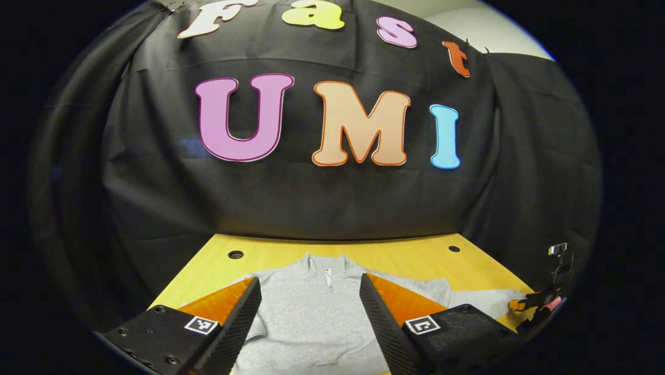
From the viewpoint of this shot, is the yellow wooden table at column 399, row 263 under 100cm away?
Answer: yes
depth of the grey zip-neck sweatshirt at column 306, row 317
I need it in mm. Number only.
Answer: 320
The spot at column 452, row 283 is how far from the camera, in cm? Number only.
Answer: 41.8
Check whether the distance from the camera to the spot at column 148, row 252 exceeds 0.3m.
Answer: yes
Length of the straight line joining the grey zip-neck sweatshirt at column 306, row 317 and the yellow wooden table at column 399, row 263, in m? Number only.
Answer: 0.356
